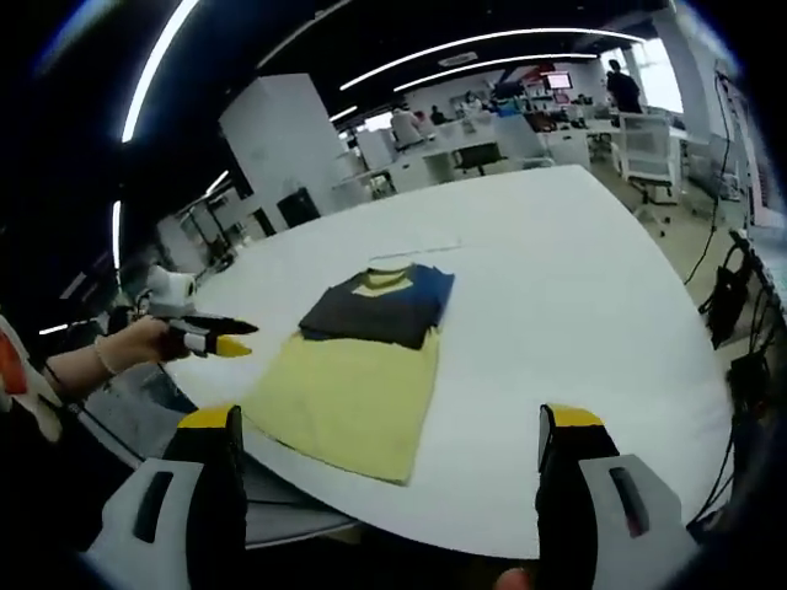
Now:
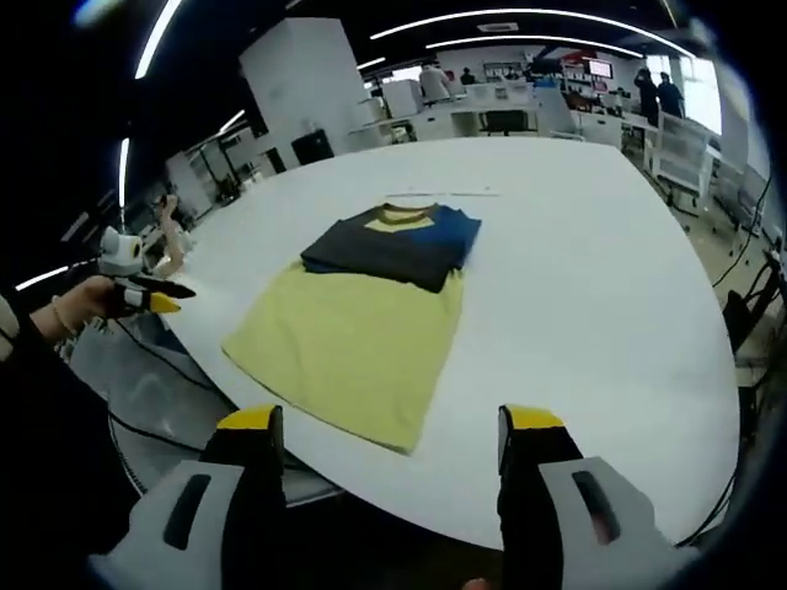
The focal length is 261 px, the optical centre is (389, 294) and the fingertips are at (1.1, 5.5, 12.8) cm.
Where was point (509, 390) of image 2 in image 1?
[489, 421]
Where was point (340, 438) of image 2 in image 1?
[347, 478]
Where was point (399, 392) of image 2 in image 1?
[392, 435]
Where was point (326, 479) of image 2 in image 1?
[340, 513]
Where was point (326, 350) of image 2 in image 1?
[331, 408]
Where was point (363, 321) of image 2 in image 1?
[359, 381]
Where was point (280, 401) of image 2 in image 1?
[295, 452]
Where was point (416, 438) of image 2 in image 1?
[410, 471]
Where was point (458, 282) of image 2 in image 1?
[435, 338]
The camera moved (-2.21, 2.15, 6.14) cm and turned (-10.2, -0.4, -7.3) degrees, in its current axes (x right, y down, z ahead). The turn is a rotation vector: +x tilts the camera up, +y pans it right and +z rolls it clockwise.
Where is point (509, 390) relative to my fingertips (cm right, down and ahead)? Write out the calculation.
Match in image 1: (489, 421)
Lens distortion: too large to triangulate
Depth by eye ≈ 22.3 cm
Right of the camera ≈ 11.7 cm
Down from the camera ≈ 9.4 cm
Offset = (right, down, depth) − fingertips = (11.7, 9.4, 22.3) − (1.1, 5.5, 12.8) = (10.6, 3.9, 9.5) cm
Would the fingertips close on that exact spot? no
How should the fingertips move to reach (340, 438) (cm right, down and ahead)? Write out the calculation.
Match in image 1: (347, 478)
Lens distortion: too large to triangulate
Depth by eye ≈ 23.7 cm
Right of the camera ≈ -5.1 cm
Down from the camera ≈ 14.9 cm
Offset = (right, down, depth) − fingertips = (-5.1, 14.9, 23.7) − (1.1, 5.5, 12.8) = (-6.2, 9.4, 10.9) cm
Would the fingertips close on that exact spot? no
